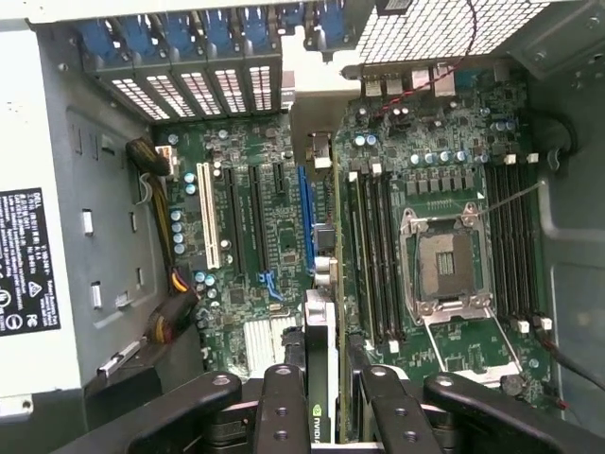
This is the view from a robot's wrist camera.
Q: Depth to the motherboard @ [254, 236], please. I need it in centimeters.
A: 31.5
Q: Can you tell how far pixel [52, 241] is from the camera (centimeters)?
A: 16.7
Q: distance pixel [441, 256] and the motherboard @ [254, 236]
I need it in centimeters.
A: 16.3
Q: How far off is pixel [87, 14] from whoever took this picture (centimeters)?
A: 16.0
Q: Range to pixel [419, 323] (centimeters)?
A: 32.5
